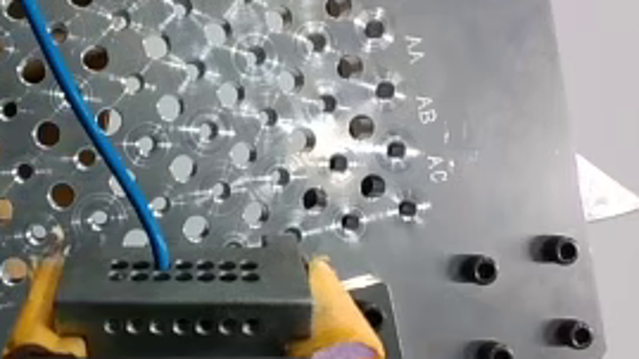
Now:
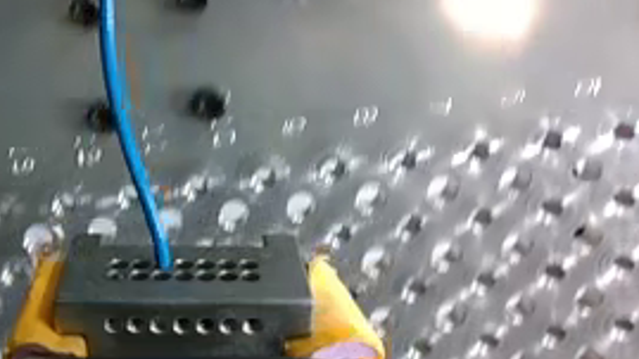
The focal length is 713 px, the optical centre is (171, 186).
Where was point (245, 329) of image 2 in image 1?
moved
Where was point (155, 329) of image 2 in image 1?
moved
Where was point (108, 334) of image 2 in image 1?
moved
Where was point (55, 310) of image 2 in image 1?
on the gripper
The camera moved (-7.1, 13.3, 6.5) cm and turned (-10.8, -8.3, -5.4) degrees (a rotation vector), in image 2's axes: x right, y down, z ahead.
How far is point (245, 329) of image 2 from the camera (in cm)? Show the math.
In image 1: it moved, so can't triangulate
Depth ≈ 11.5 cm
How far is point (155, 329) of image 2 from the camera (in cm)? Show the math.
In image 1: it moved, so can't triangulate
Depth ≈ 11.6 cm
